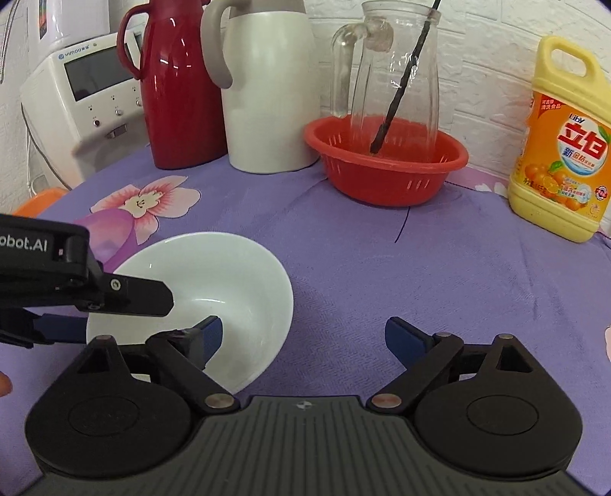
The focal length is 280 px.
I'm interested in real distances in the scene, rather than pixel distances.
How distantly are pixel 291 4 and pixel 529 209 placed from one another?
1.234ft

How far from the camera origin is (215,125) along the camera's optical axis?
389 millimetres

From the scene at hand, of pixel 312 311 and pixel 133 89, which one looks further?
pixel 133 89

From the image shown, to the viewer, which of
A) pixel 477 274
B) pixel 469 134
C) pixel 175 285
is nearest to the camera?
pixel 175 285

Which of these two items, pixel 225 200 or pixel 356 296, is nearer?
pixel 356 296

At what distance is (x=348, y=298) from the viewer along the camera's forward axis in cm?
19.9

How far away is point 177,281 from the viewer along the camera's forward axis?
171 millimetres

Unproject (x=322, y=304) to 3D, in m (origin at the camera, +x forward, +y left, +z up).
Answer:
(0.195, -0.011, -0.039)

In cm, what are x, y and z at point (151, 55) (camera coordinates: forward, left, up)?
(29.8, 22.5, 28.1)

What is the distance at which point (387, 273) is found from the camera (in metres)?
0.22

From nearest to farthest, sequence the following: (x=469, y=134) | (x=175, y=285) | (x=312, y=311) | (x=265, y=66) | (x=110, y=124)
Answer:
(x=175, y=285), (x=312, y=311), (x=265, y=66), (x=469, y=134), (x=110, y=124)

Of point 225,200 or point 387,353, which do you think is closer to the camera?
point 387,353

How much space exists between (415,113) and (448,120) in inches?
5.60

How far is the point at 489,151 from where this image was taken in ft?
1.12

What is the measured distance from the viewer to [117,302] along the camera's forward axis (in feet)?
0.33

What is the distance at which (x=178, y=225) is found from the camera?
0.27m

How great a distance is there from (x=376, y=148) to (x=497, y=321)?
20.9cm

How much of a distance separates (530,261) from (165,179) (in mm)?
458

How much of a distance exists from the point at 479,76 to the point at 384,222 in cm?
26.5

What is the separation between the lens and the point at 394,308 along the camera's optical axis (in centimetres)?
19.0

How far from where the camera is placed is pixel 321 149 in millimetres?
259

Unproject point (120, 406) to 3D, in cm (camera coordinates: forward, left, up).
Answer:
(4.6, 4.1, -3.5)

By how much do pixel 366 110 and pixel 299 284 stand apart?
0.643 ft
